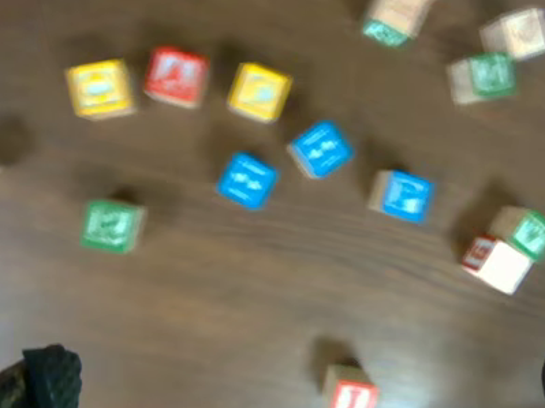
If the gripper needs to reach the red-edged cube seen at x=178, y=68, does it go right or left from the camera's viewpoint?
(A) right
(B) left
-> (B) left
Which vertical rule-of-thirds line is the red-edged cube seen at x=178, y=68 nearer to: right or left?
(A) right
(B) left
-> (B) left
